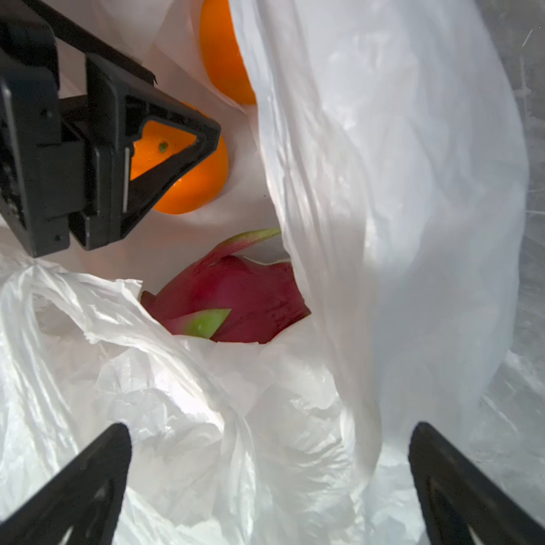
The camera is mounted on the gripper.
1. Which sideways direction, right or left, would bring the gripper nearer to the orange fruit @ (199, 184) as the camera sees it?
left
2. To set a sponge in the same half of the image as the part of the plastic bag @ (5, 350), should the robot put it in the right or left half?
left
3. Would turning the camera left swing it toward or away from the plastic bag @ (5, 350)?
toward
